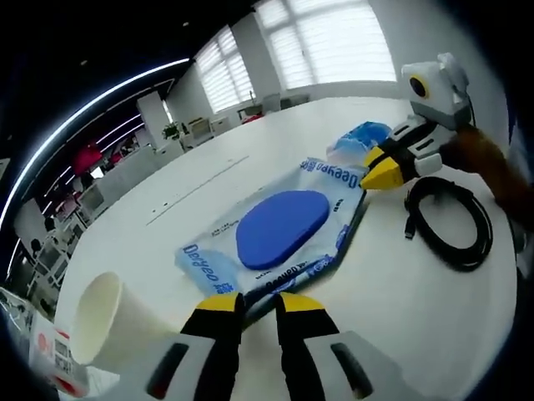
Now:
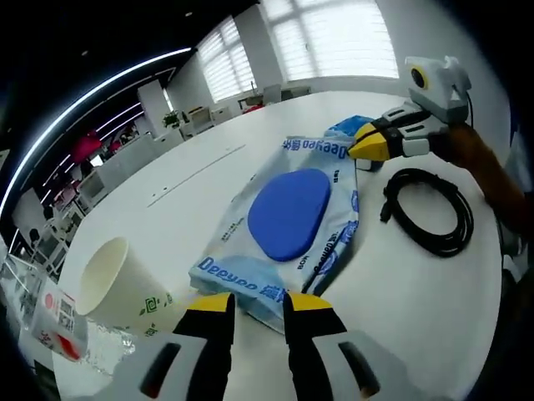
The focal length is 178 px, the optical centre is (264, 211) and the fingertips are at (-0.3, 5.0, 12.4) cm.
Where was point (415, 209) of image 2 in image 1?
[437, 221]
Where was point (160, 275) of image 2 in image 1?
[160, 308]
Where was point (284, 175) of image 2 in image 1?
[287, 192]
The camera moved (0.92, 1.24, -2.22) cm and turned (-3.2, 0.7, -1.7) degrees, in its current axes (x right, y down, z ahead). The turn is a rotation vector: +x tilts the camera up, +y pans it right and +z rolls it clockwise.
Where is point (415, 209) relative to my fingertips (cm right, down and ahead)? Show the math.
Match in image 1: (437, 221)
Lens distortion: too large to triangulate
Depth by eye ≈ 14.9 cm
Right of the camera ≈ 17.4 cm
Down from the camera ≈ -0.2 cm
Offset = (right, down, depth) - fingertips = (17.4, -0.2, 14.9) - (-0.3, 5.0, 12.4) = (17.7, -5.2, 2.5) cm
Would the fingertips close on that exact spot? no
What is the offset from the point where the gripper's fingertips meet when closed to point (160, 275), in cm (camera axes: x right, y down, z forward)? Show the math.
Match in image 1: (160, 308)
Lens distortion: too large to triangulate
Depth by eye ≈ 17.7 cm
Right of the camera ≈ -12.4 cm
Down from the camera ≈ 7.7 cm
Offset = (right, down, depth) - fingertips = (-12.4, 7.7, 17.7) - (-0.3, 5.0, 12.4) = (-12.1, 2.7, 5.3) cm
Would the fingertips close on that exact spot? no
